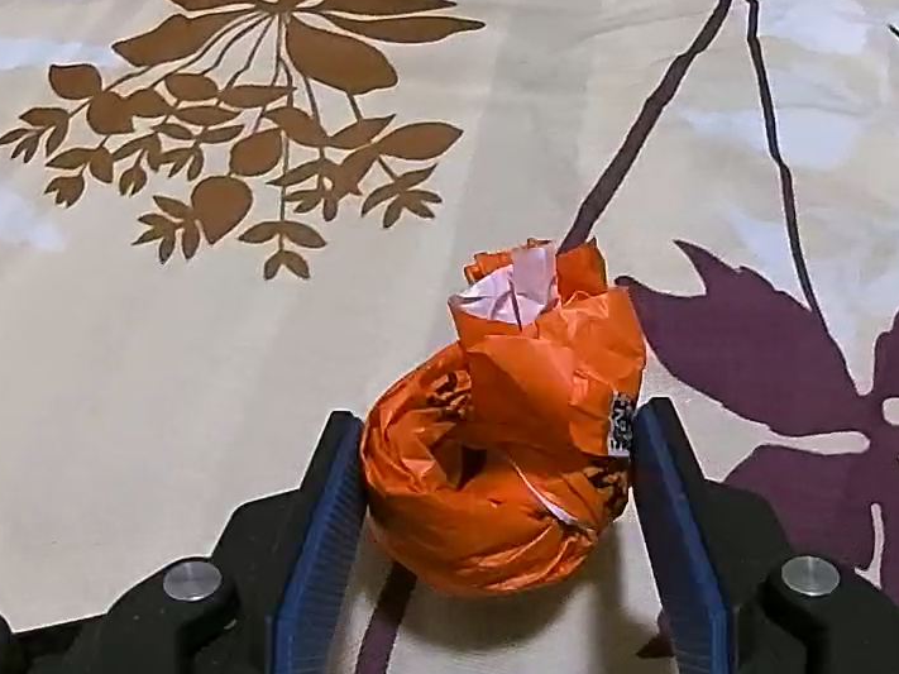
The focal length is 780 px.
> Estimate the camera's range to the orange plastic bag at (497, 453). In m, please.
0.107 metres
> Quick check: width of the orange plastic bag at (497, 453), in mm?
35 millimetres
